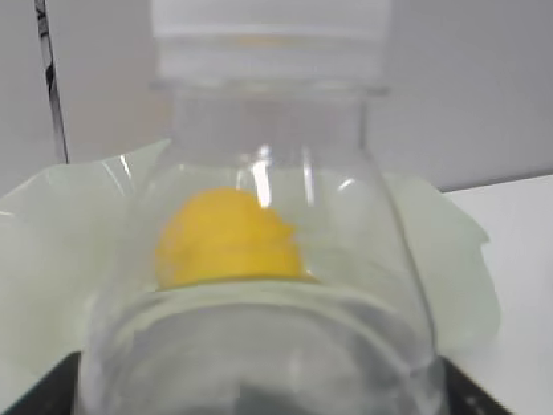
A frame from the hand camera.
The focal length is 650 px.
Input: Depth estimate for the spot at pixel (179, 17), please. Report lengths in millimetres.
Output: 331
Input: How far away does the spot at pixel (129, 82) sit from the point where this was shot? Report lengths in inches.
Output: 13
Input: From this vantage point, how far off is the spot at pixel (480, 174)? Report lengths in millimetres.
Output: 444
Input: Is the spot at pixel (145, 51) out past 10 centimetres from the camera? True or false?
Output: true
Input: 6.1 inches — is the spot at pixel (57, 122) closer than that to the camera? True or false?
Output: false
